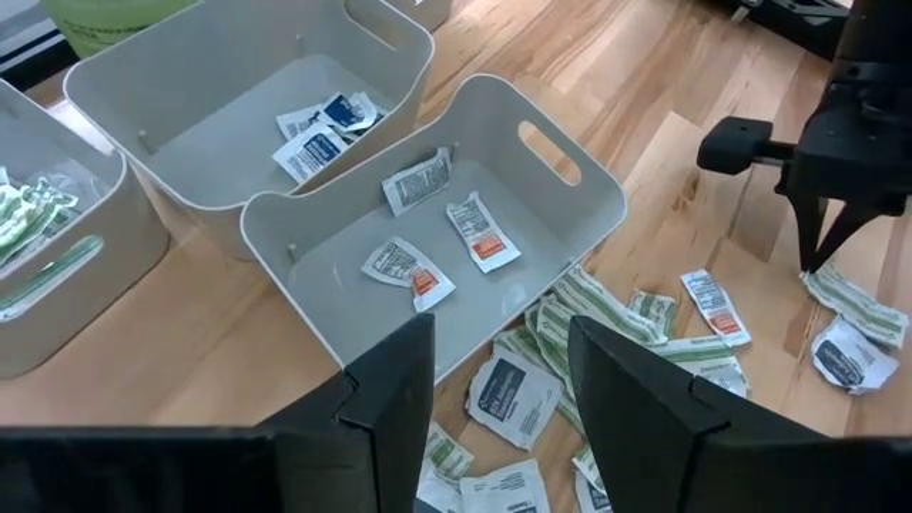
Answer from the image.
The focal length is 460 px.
To separate the strip from the gripper, is it good advice to move the strip toward the camera image's left? no
If a hand at the photo's centre retreats from the strip, does it go left or right? left
